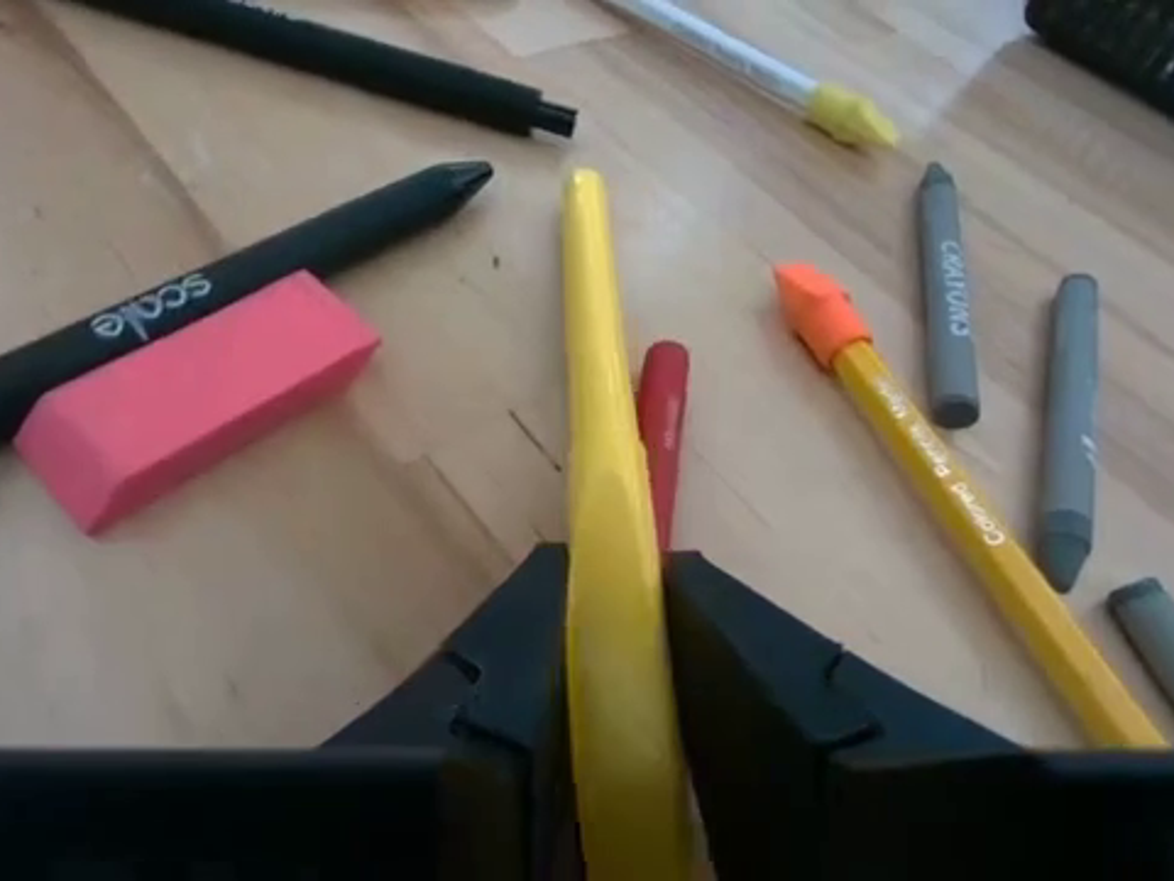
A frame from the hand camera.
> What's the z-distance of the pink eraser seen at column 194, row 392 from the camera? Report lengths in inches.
4.1 inches
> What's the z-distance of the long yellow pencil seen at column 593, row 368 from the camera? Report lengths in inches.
4.6 inches
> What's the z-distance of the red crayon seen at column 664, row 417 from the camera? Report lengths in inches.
4.8 inches
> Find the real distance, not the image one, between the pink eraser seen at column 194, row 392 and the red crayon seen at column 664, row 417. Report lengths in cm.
6.7 centimeters
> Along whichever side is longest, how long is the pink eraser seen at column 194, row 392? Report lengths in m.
0.046 meters
